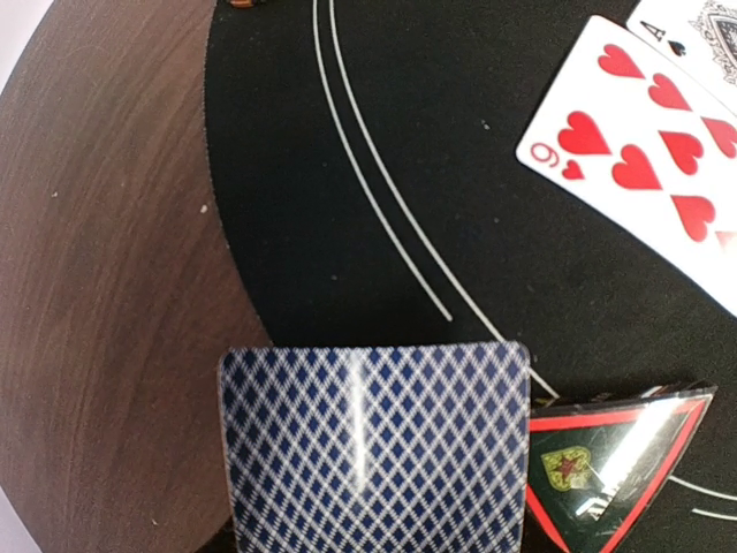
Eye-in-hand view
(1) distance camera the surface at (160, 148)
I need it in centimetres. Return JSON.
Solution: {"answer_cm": 12.7}
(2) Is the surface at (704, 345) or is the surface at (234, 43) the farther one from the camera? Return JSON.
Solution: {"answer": "surface at (234, 43)"}
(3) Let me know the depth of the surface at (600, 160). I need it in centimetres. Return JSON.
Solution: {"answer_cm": 8.8}
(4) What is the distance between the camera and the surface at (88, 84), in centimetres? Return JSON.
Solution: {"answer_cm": 14.5}
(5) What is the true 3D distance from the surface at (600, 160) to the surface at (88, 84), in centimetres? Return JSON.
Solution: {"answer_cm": 23.2}
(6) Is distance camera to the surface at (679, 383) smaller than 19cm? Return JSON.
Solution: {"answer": true}
